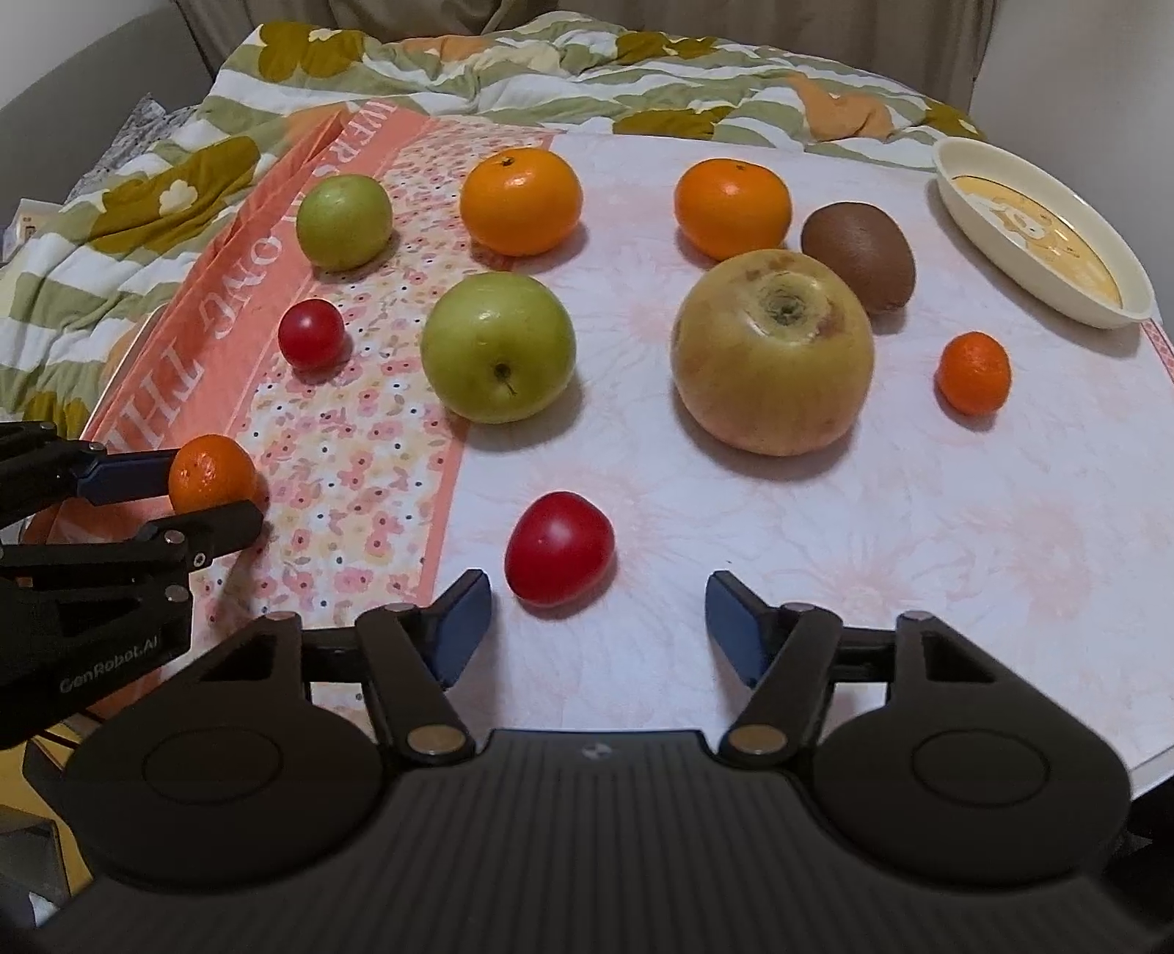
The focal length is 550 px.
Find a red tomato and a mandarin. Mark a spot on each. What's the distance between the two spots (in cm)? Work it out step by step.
Red tomato: at (560, 547), depth ≈ 15.2 cm
Mandarin: at (211, 472), depth ≈ 16.1 cm
Difference across the image ≈ 12.8 cm
Depth difference = 16.1 - 15.2 = 0.9 cm
Total distance = √(difference across the image² + depth difference²) = √(12.8² + 0.9²) = 12.8 cm
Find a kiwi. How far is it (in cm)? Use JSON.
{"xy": [859, 253], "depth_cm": 21.1}
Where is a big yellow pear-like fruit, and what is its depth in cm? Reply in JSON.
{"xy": [773, 351], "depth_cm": 15.4}
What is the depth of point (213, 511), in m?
0.151
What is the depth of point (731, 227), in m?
0.228
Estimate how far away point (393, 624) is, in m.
0.089
